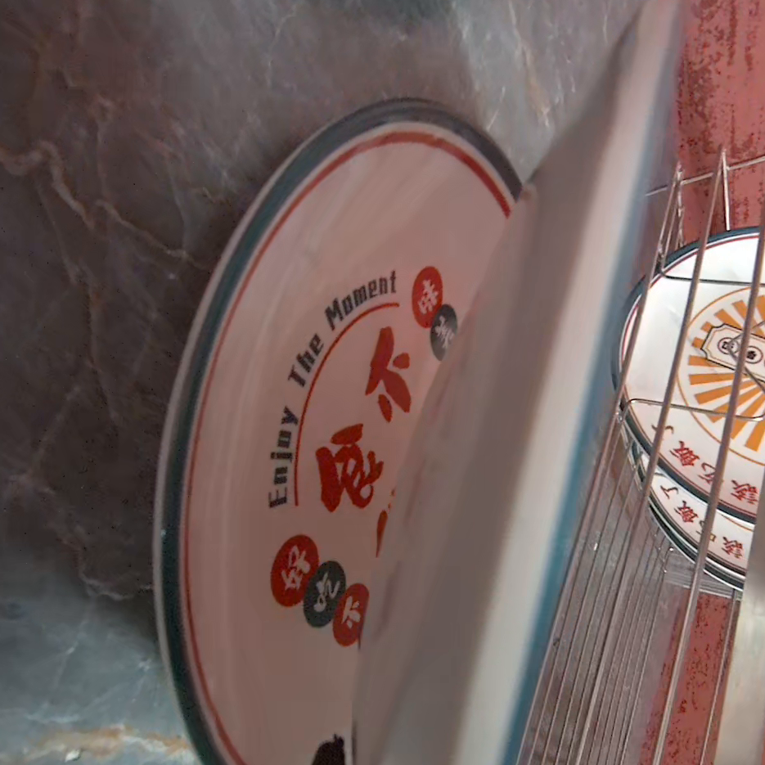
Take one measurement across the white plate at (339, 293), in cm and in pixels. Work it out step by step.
Physical size ≈ 16.0 cm
Edge pixels: (199, 756), (404, 101)
Size in pixels = √((404 − 199)² + (756 − 101)²) = 686 px
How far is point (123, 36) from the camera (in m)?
0.105
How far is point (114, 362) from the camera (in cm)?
11.1
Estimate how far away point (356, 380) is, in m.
0.162
